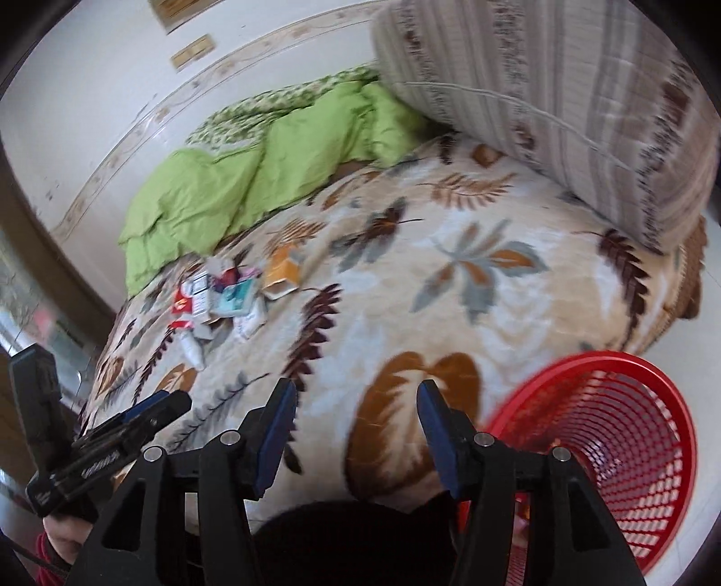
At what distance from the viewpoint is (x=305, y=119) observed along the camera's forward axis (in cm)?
62.4

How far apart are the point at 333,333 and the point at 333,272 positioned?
0.400 ft

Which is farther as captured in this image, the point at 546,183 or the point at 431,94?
the point at 431,94

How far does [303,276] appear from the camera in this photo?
1.317 ft

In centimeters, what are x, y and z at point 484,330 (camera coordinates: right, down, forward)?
(11.6, 1.7, 23.1)

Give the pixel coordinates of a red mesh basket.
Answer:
[631,450]

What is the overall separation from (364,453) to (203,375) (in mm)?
267

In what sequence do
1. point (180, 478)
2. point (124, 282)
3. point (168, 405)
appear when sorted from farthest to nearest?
point (124, 282), point (168, 405), point (180, 478)

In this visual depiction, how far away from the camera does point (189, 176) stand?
623mm

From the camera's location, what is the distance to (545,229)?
0.272 m

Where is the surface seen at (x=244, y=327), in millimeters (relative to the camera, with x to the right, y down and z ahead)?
(-154, 22, 361)

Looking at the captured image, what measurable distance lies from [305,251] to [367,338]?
9.77 inches

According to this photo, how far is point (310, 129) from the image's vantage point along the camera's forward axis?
612 millimetres

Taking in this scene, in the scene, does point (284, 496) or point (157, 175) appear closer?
point (284, 496)

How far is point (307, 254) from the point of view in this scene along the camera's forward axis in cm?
44.8

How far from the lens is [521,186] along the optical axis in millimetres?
353

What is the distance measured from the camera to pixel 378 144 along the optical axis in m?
0.565

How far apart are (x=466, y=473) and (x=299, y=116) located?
2.839 feet
